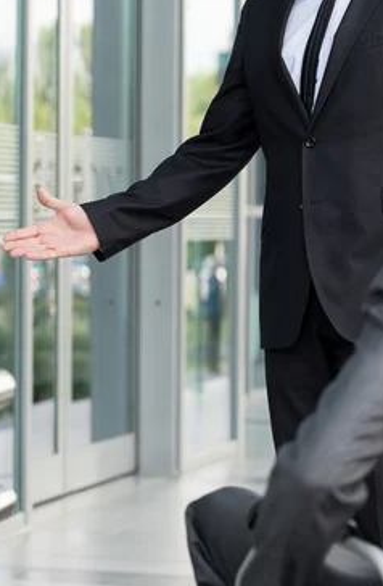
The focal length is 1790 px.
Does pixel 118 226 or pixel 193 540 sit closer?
pixel 193 540

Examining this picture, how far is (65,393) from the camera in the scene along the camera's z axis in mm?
7413

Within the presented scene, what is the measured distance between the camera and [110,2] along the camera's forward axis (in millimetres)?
7917

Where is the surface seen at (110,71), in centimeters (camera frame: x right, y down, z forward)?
(-36, -98, 794)

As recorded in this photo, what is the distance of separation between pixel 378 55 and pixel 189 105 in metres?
5.09

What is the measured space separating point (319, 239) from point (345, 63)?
327mm

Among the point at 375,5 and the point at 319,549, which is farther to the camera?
the point at 375,5

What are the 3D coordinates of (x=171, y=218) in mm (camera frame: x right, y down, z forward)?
(-39, -145, 3488)

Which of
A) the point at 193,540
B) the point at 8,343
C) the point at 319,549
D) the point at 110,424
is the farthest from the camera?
the point at 110,424

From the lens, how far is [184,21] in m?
8.20

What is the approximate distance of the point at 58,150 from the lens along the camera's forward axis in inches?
285

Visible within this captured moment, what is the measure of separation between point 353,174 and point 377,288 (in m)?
1.29

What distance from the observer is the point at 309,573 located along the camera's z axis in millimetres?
2049

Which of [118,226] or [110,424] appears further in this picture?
[110,424]

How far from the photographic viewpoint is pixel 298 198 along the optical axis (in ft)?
10.9

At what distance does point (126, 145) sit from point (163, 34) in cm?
54

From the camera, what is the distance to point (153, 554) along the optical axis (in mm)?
6277

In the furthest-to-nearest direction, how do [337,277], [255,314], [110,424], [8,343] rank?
[255,314]
[110,424]
[8,343]
[337,277]

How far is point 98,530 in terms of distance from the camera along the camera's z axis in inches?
268

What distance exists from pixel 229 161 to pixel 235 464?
544 centimetres

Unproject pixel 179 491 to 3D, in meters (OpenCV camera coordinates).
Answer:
(-0.05, 0.87, 7.85)

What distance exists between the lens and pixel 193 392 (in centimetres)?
884

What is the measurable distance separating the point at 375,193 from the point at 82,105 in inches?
177
